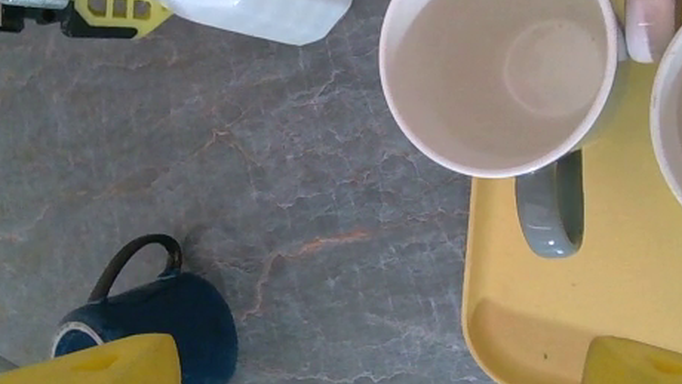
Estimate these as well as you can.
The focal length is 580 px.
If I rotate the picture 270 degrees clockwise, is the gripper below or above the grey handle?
below
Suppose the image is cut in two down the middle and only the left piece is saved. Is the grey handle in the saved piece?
no
